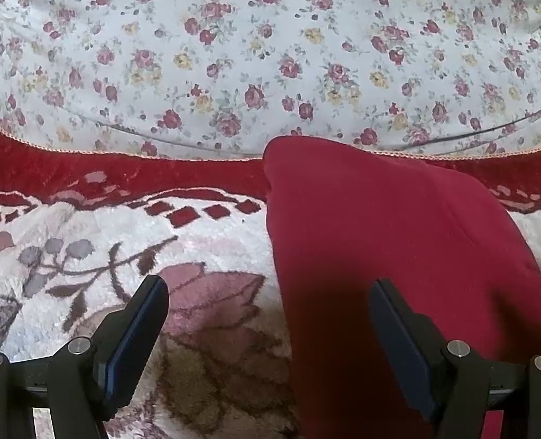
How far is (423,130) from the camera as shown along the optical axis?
0.41 metres

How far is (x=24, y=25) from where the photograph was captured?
35.0 cm

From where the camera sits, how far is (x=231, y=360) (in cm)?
18.1

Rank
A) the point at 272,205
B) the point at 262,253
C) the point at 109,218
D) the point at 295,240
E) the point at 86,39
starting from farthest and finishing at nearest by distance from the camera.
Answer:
the point at 86,39 → the point at 109,218 → the point at 262,253 → the point at 272,205 → the point at 295,240

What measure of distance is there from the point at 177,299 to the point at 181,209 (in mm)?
112

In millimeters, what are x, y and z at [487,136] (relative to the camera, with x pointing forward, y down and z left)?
(414, -125, -338)

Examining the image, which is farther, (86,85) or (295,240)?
(86,85)

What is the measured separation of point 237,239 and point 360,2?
37.0 centimetres

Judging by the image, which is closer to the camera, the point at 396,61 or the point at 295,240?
the point at 295,240

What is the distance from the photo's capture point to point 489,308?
0.15 metres

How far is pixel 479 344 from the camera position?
0.441 feet

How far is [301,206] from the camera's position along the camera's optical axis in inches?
7.89

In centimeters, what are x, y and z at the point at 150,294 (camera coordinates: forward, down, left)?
(9.8, 2.4, 3.8)

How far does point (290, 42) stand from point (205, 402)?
40.2cm

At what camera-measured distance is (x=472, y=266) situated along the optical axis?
0.17m

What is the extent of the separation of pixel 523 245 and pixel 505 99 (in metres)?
0.37

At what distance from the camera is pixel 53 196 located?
0.32m

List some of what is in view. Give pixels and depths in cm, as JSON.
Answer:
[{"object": "dark red garment", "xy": [395, 231], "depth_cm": 18.9}, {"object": "flowered plush blanket", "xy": [34, 269], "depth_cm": 22.3}]
